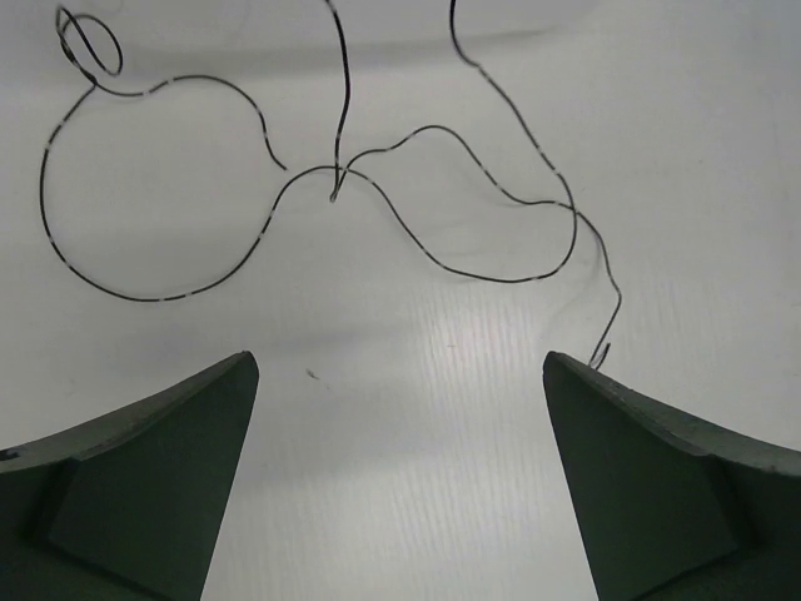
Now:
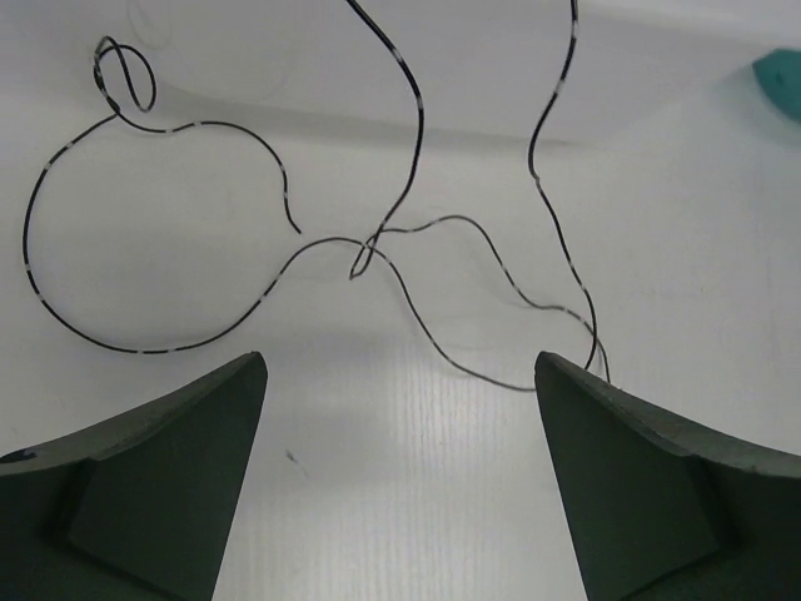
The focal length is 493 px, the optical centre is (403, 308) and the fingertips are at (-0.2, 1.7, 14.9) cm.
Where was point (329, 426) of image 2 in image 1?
[342, 343]
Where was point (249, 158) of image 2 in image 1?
[224, 106]
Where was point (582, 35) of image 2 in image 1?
out of view
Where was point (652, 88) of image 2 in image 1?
out of view
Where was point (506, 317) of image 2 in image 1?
[495, 217]
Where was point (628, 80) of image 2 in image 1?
out of view
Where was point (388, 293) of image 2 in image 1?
[377, 212]
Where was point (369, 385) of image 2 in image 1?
[373, 299]
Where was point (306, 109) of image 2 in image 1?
[266, 47]
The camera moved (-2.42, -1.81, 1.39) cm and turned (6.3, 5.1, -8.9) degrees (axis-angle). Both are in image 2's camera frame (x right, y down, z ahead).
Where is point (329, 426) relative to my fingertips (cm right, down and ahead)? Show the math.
In image 1: (342, 343)
Lens distortion: small
Without the rotation = (342, 343) rotated by (-6.3, -5.1, 8.9) degrees = (287, 385)
Shift in x = 287 - 329 = -42 px
Pixels from centre = 287 - 403 = -116 px
Depth = (focal length * move right - pixels from centre * move ahead) / shift = (493 * (-2.42) - (-116) * 1.39) / (-42) = (-1193.06 - (-161.24)) / (-42) = -1031.82 / (-42) = 24.6 cm
Right of the camera = (x - centre x) * depth / focal length = (329 - 403) * 24.6 / 493 = -3.7 cm
Down from the camera = (y - centre y) * depth / focal length = (426 - 308) * 24.6 / 493 = 5.9 cm
From the fingertips = (right, down, depth) - fingertips = (-3.7, 5.9, 24.6) - (-0.2, 1.7, 14.9) = (-3.5, 4.2, 9.7) cm
Between the fingers? no
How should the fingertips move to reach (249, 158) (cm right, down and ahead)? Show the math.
In image 1: (224, 106)
Lens distortion: small
Without the rotation = (224, 106) rotated by (-6.3, -5.1, 8.9) degrees = (211, 133)
Shift in x = 211 - 249 = -38 px
Pixels from centre = 211 - 403 = -192 px
Depth = (focal length * move right - pixels from centre * move ahead) / shift = (493 * (-2.42) - (-192) * 1.39) / (-38) = (-1193.06 - (-266.88)) / (-38) = -926.18 / (-38) = 24.4 cm
Right of the camera = (x - centre x) * depth / focal length = (249 - 403) * 24.4 / 493 = -7.6 cm
Down from the camera = (y - centre y) * depth / focal length = (158 - 308) * 24.4 / 493 = -7.4 cm
From the fingertips = (right, down, depth) - fingertips = (-7.6, -7.4, 24.4) - (-0.2, 1.7, 14.9) = (-7.4, -9.1, 9.5) cm
Between the fingers? no
